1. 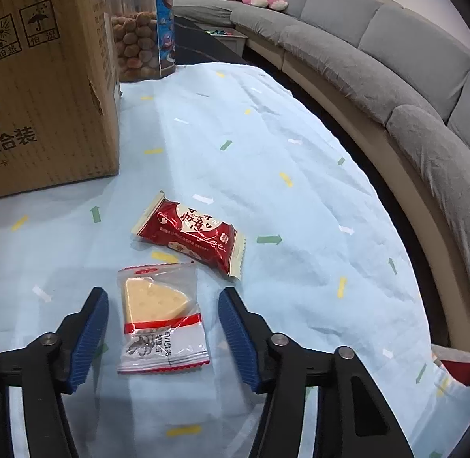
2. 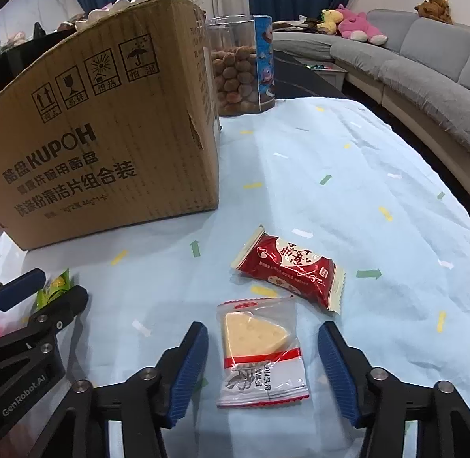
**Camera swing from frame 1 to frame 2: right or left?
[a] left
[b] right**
a

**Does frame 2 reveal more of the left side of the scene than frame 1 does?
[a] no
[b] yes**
b

